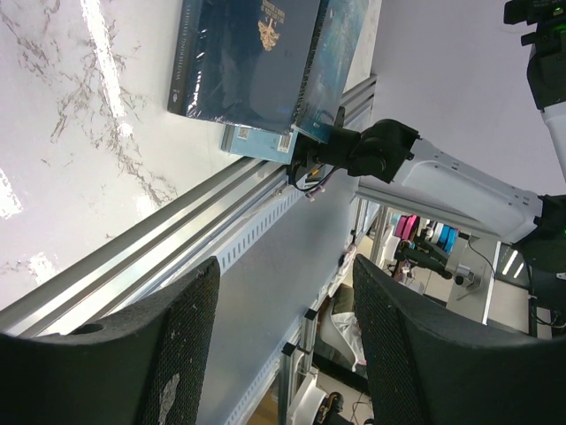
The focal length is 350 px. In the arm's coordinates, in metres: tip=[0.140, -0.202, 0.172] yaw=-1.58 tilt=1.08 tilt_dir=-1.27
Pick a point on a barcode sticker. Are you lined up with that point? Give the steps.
Barcode sticker: at (284, 145)
Spot straight below the gripper: (55, 171)
Error right in the image ≈ 0.273 m
Error up in the image ≈ -0.085 m (measured in the arm's xy plane; from this camera angle, the point appears above the landing spot)
Image right, in the arm's axes = (cos(yaw), sin(yaw)) = (cos(-1.58), sin(-1.58)) = (-0.009, -1.000)
Image up, in the arm's axes = (-sin(yaw), cos(yaw)) = (1.000, -0.009)
Move = error right * image right + error up * image up = 0.273 * (-0.009, -1.000) + (-0.085) * (1.000, -0.009) = (-0.087, -0.272) m
Target = tip + move = (0.140, -0.202) + (-0.087, -0.272) = (0.053, -0.474) m
Length of the move = sqrt((-0.087)^2 + (-0.272)^2) = 0.286 m
Lined up (within 0.02 m)? 0.286 >= 0.02, so no
